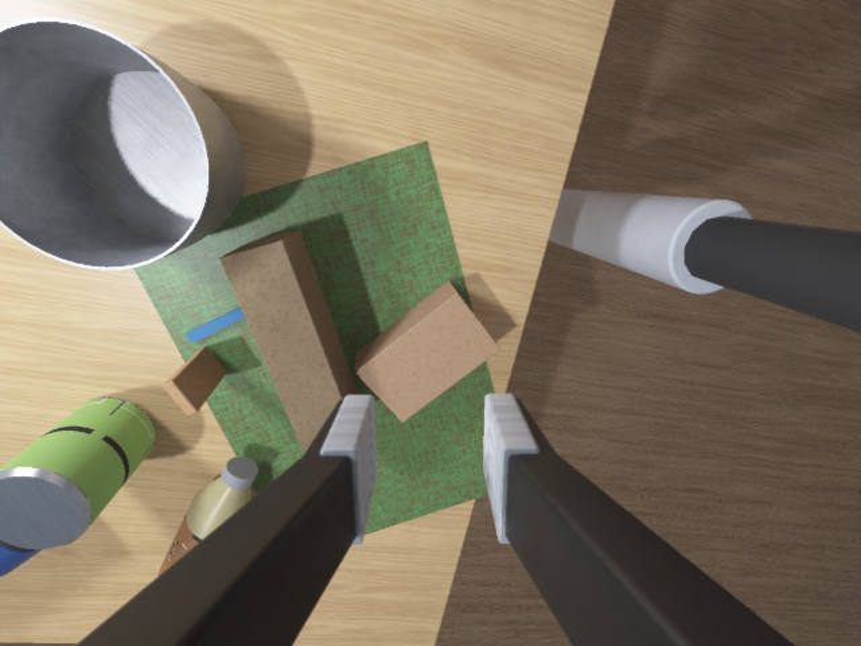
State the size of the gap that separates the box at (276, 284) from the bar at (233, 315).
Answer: about 9 mm
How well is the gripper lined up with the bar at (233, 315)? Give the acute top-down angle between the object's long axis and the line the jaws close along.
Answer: about 24°
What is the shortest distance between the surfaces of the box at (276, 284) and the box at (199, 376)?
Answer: about 64 mm
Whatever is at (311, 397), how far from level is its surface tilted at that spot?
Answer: about 0°
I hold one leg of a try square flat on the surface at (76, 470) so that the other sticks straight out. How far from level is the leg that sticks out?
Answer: about 0°
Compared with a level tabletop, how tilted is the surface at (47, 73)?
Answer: about 87°
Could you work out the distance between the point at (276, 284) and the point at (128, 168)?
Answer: about 157 mm
